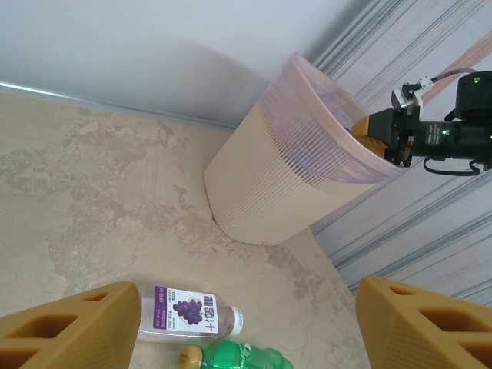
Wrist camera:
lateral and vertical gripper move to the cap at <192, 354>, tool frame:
Left 6.1 centimeters and down 26.2 centimeters.
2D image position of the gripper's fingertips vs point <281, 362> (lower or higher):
Higher.
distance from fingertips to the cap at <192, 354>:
31.1 centimeters.
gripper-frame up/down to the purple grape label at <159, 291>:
Down 21.6 centimeters.
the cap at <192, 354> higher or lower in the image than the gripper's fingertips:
Lower.
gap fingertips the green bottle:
32.6 centimeters.
